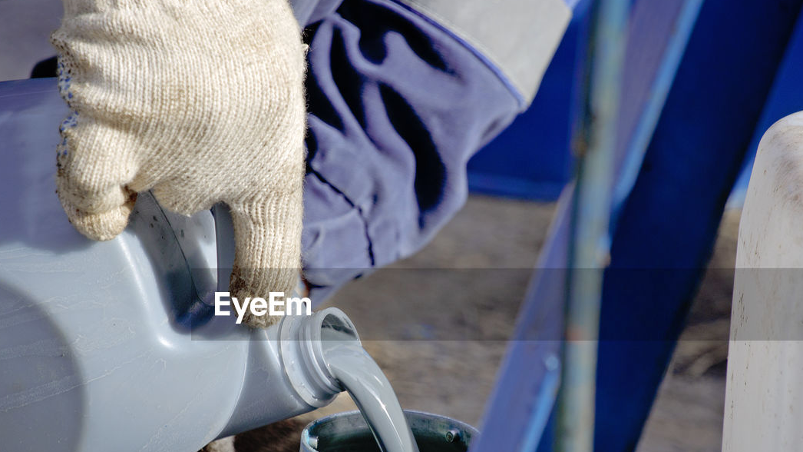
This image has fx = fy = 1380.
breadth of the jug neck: 4.2 centimetres
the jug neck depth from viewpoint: 62.1 centimetres
